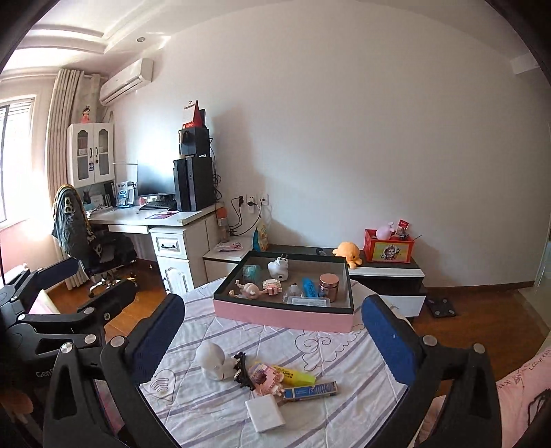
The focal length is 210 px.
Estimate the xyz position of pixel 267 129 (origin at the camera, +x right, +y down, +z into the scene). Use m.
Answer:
(-0.033, -0.786, 1.435)

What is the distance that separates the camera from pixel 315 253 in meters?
1.47

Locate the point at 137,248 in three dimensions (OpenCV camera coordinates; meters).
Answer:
(-1.623, 0.157, 2.198)

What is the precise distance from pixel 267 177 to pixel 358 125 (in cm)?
78.6

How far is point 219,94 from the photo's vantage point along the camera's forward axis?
4.661 feet

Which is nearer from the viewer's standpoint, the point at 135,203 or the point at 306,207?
the point at 306,207

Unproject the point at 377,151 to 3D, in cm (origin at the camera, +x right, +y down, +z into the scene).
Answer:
(75.8, -59.9, 129.2)

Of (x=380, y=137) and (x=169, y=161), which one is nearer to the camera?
(x=380, y=137)

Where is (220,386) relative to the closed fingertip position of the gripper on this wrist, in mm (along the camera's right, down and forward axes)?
(-80, 197, 134)

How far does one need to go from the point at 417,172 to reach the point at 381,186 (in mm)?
327

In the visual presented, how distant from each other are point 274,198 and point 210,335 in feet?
4.28

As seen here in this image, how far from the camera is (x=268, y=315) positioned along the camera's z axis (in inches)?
15.70

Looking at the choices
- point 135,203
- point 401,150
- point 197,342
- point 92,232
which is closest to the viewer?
point 197,342

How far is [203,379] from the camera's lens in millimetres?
273

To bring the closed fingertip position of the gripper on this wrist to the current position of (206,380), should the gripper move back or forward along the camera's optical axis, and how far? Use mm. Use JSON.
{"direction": "forward", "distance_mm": 143}

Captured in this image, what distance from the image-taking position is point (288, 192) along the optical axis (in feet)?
5.05

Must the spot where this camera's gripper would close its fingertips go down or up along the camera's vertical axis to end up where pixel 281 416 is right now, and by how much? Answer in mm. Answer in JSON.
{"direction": "down", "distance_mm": 195}

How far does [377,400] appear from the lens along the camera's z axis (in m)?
0.21

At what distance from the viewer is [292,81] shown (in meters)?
1.27

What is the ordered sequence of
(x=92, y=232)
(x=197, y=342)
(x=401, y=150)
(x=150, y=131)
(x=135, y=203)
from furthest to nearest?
(x=135, y=203), (x=150, y=131), (x=92, y=232), (x=401, y=150), (x=197, y=342)

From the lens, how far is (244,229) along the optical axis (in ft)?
5.53

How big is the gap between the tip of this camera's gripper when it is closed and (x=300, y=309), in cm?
27.5

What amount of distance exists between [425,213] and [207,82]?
6.784 ft

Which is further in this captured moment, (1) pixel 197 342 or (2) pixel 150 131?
(2) pixel 150 131

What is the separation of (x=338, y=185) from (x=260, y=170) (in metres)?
0.59

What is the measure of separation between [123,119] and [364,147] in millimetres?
2467

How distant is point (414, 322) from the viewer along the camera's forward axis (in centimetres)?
120.8
